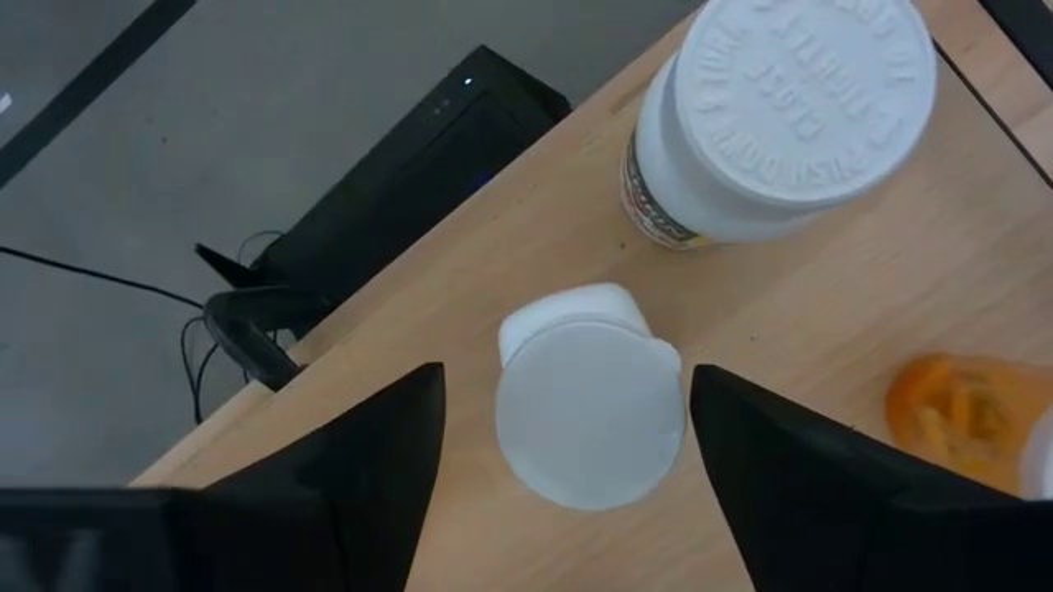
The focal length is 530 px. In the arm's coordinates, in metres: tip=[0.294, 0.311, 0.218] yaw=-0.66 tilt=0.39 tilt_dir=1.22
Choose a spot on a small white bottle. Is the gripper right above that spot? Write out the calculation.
Small white bottle: at (588, 403)
Where the gripper would land: (579, 393)
Offset right in the picture ≈ 0.002 m
Offset up in the picture ≈ -0.001 m
Picture right, in the arm's axes = (cos(yaw), sin(yaw)) = (cos(-0.66), sin(-0.66)) = (0.790, -0.613)
Picture up, in the arm's axes = (-sin(yaw), cos(yaw)) = (0.613, 0.790)
Move = offset right * picture right + offset up * picture up = 0.002 * (0.790, -0.613) + (-0.001) * (0.613, 0.790) = (0.001, -0.002) m
Goal = tip + move = (0.294, 0.311) + (0.001, -0.002) = (0.295, 0.309) m
Distance to move = sqrt(0.001^2 + (-0.002)^2) = 0.002 m
Lined up (within 0.02 m)? 0.002 < 0.02, so yes
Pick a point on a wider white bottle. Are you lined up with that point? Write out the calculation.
Wider white bottle: at (782, 107)
Where the gripper would land: (579, 393)
Offset right in the picture ≈ 0.037 m
Offset up in the picture ≈ 0.052 m
Picture right, in the arm's axes = (cos(yaw), sin(yaw)) = (cos(-0.66), sin(-0.66)) = (0.790, -0.613)
Picture up, in the arm's axes = (-sin(yaw), cos(yaw)) = (0.613, 0.790)
Move = offset right * picture right + offset up * picture up = 0.037 * (0.790, -0.613) + 0.052 * (0.613, 0.790) = (0.061, 0.018) m
Goal = tip + move = (0.294, 0.311) + (0.061, 0.018) = (0.355, 0.329) m
Distance to move = sqrt(0.061^2 + 0.018^2) = 0.064 m
Lined up (within 0.02 m)? 0.064 >= 0.02, so no
